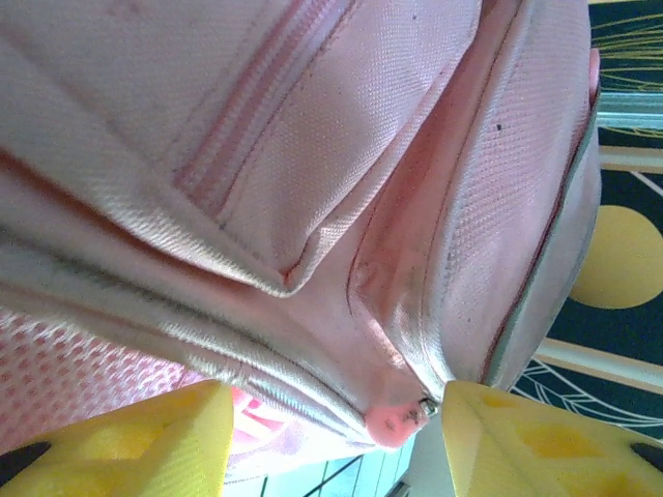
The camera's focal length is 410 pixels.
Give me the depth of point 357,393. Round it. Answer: Measured from the camera, point 357,393 is 5in away.
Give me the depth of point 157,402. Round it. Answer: Measured from the camera, point 157,402 is 3in away.
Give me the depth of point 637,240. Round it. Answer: Measured from the camera, point 637,240 is 26in away.
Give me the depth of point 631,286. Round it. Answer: Measured from the camera, point 631,286 is 26in away.
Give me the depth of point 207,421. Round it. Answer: Measured from the camera, point 207,421 is 3in away.
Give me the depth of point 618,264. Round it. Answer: Measured from the camera, point 618,264 is 27in away.
